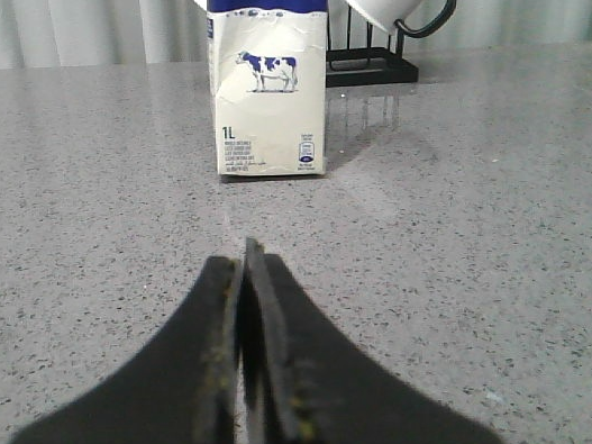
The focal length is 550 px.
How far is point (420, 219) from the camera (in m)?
0.322
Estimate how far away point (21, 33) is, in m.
0.770
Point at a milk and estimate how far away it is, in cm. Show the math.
Position in the image: (269, 48)
Edge pixels: (209, 47), (325, 47)
Apparent size = 325 - 209 = 116 px
Physical size ~ 7.2 cm
Distance = focal length * physical size / apparent size = 550 * 7.2 / 116 = 34.1 cm
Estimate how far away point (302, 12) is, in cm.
33.6
